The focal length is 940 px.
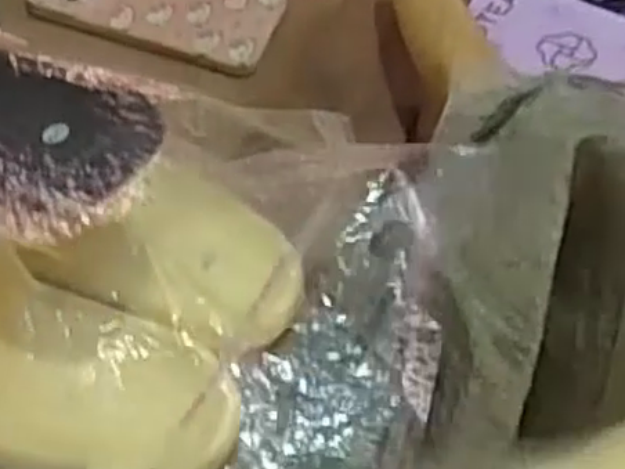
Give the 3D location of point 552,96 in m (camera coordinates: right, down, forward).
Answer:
(0.120, -0.069, 0.496)

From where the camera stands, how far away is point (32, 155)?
1.497 ft

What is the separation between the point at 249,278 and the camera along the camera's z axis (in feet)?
1.671

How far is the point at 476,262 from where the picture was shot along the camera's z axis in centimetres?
47.1

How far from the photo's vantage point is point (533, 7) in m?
0.766

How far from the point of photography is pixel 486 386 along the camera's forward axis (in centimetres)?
47.5

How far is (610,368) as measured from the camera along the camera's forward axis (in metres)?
0.510

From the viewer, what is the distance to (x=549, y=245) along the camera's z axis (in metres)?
0.464

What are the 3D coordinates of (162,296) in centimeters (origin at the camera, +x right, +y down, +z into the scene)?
(-8.1, 3.4, 49.4)

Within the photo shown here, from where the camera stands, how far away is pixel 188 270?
500 mm

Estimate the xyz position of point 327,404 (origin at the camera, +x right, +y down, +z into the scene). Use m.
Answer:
(0.006, 0.087, 0.475)

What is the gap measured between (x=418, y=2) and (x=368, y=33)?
0.067 metres

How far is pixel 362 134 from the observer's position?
1.892 feet
